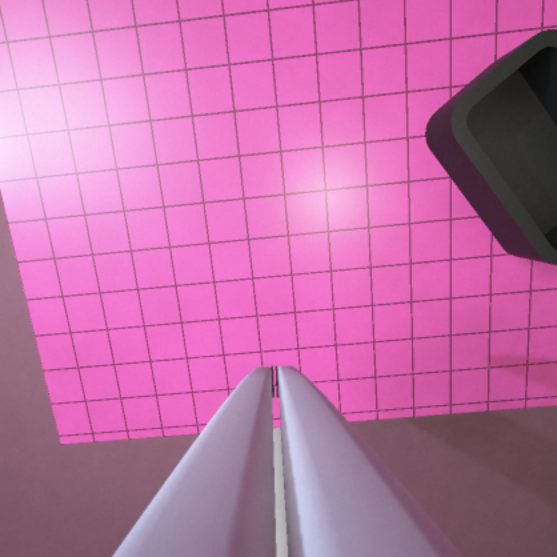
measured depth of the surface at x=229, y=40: 22.6 centimetres.
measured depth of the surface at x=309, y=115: 23.3 centimetres.
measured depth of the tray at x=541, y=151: 23.5 centimetres.
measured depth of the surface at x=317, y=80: 23.0 centimetres.
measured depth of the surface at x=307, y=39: 22.6 centimetres.
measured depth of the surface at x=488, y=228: 24.6 centimetres.
